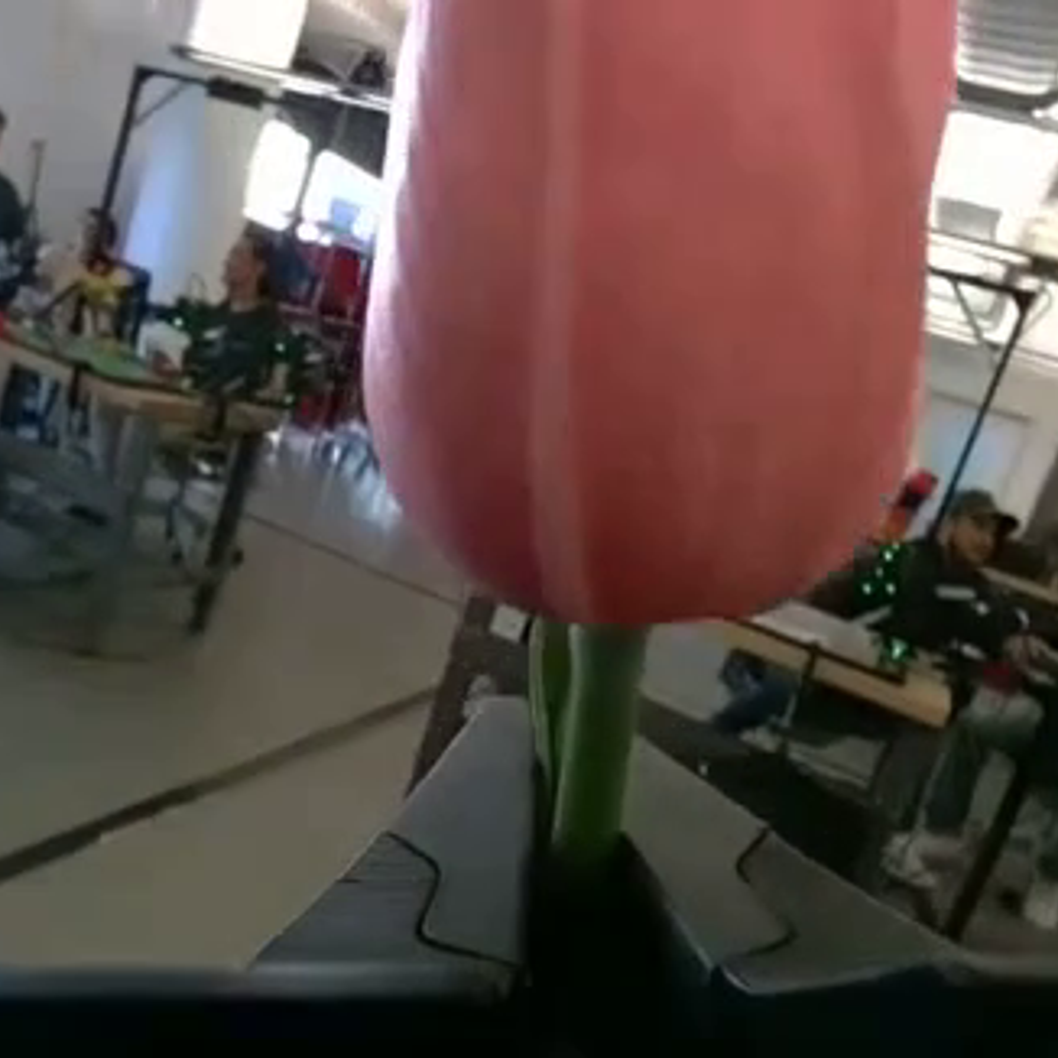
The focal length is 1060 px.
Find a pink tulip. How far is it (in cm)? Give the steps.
Pixel: (647, 290)
Endpoints: (378, 273), (921, 327)
Size in the image = √((921 − 378)² + (327 − 273)²) = 546 px
Physical size ≈ 3.8 cm
Depth = focal length × physical size / size in the image = 1060 × 3.8 / 546 = 7.4 cm
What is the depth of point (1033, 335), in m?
4.54
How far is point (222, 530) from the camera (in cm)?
360.8
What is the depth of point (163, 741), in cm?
283.0
